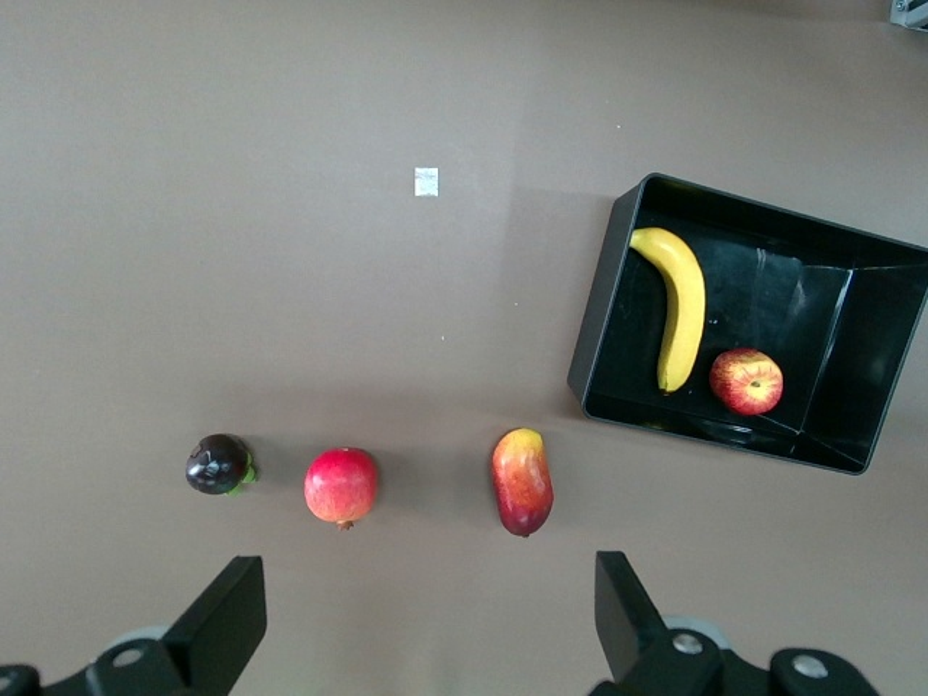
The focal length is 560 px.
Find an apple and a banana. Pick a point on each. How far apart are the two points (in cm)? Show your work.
Apple: pixel (747, 382), depth ~ 59.3 cm
Banana: pixel (679, 299), depth ~ 60.4 cm
Difference in the image plane ~ 11.2 cm
Depth difference = 60.4 - 59.3 = 1.1 cm
Straight-line distance = sqrt(difference in the image plane**2 + depth difference**2) = sqrt(11.2**2 + 1.1**2) = 11.3 cm
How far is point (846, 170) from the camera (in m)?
0.636
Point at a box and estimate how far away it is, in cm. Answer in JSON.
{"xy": [870, 305], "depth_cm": 62.5}
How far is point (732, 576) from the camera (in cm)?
70.8
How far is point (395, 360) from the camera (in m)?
0.626
